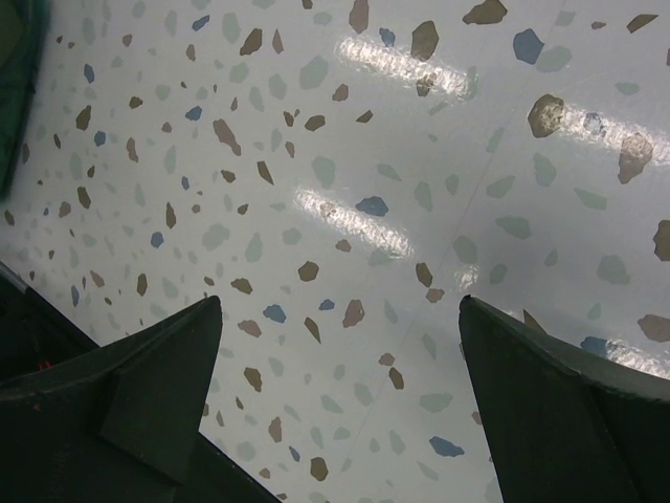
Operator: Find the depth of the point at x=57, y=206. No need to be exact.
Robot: The point at x=57, y=206 sits about 380 mm away.
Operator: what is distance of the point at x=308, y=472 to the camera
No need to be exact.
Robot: About 291 mm from the camera.
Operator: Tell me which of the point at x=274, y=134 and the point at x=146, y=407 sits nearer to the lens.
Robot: The point at x=146, y=407, by the look of it.
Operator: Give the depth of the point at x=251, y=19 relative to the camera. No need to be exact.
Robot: Its depth is about 251 mm.
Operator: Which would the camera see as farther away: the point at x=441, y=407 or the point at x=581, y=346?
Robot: The point at x=441, y=407 sits farther back.
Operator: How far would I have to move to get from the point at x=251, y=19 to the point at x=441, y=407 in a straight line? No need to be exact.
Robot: 258 mm
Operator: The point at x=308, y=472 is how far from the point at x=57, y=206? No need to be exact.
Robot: About 326 mm.
